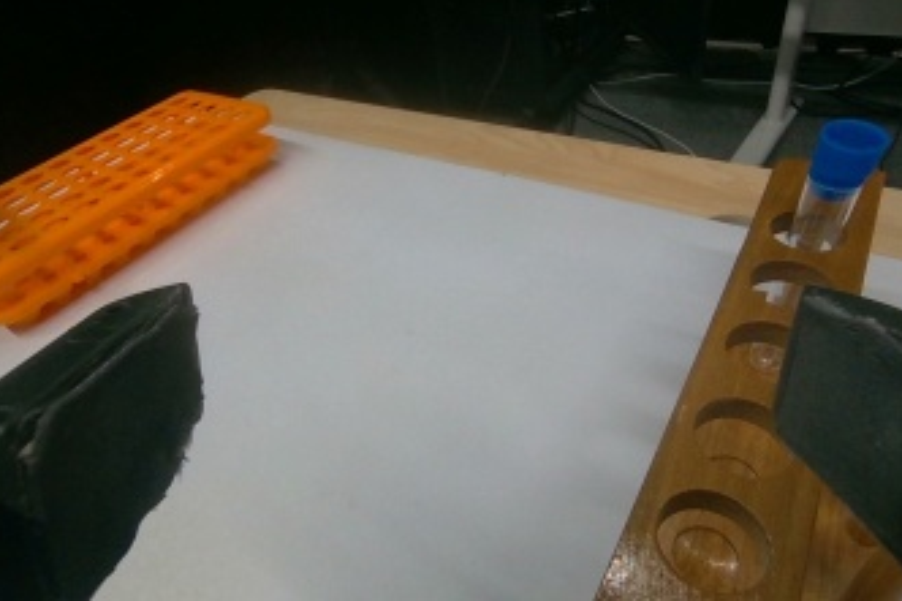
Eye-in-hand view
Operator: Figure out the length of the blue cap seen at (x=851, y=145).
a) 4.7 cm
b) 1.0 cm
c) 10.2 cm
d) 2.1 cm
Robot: d) 2.1 cm
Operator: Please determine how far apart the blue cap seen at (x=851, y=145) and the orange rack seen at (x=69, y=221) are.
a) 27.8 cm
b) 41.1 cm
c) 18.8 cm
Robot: b) 41.1 cm
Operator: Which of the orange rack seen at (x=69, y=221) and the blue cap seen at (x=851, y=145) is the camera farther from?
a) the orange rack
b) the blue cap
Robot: a) the orange rack
